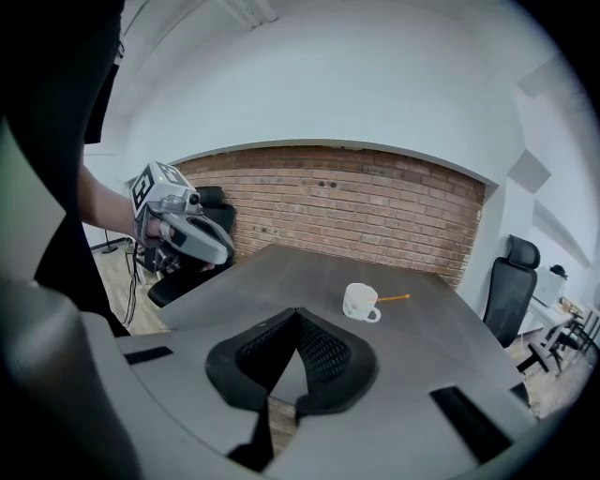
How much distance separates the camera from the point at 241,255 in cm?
116.0

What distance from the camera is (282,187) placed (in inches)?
36.01

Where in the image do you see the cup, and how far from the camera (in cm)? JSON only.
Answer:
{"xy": [358, 301], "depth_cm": 37.5}

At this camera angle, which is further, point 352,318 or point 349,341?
point 352,318

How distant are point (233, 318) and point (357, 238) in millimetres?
765

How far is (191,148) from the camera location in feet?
3.037

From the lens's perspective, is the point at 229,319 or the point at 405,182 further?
the point at 405,182

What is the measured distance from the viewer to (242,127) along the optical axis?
0.751 metres

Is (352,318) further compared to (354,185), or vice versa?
(354,185)

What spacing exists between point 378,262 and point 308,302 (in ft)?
1.946

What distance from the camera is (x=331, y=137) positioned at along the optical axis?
0.630 metres

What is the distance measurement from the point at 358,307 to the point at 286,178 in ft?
2.735

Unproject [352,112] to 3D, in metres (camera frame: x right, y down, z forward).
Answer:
(0.272, -0.651, 0.560)

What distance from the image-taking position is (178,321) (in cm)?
30.0

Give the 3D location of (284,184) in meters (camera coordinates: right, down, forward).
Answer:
(-0.103, -0.362, 0.904)

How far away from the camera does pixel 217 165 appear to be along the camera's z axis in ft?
3.387

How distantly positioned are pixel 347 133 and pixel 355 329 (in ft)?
2.758

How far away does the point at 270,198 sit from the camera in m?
0.959
